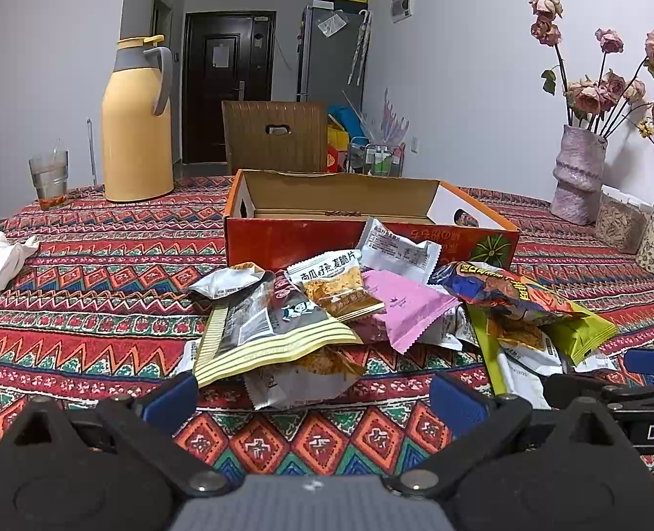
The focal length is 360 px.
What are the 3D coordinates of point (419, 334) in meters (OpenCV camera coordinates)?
(0.066, 0.049, 0.249)

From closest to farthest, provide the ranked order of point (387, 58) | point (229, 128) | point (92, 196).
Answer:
point (92, 196) → point (229, 128) → point (387, 58)

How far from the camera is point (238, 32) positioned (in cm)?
399.6

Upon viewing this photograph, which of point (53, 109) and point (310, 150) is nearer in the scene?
point (310, 150)

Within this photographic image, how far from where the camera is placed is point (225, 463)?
17.5cm

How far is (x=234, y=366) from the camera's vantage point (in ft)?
0.607

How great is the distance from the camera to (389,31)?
2.290 metres

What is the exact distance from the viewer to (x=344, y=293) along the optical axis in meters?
0.262

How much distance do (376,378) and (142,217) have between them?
17.86 inches

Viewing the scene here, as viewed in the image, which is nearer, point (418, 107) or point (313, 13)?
point (418, 107)

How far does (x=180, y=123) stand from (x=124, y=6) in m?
2.416

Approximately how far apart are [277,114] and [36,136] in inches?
95.17

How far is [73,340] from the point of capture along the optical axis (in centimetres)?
25.0

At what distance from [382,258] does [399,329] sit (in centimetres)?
10.7

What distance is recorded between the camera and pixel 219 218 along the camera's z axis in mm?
534

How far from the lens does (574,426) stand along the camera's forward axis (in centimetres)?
6.9

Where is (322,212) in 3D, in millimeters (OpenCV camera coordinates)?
(-7, -85, 575)

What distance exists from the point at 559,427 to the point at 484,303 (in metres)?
0.206

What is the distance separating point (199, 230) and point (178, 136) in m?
4.379

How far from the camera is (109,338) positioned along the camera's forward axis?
261 millimetres

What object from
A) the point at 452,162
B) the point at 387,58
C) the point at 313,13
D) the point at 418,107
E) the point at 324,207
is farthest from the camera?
the point at 313,13

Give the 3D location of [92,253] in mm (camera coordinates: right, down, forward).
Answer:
(-300, -19, 398)

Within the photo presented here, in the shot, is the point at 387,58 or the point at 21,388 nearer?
the point at 21,388
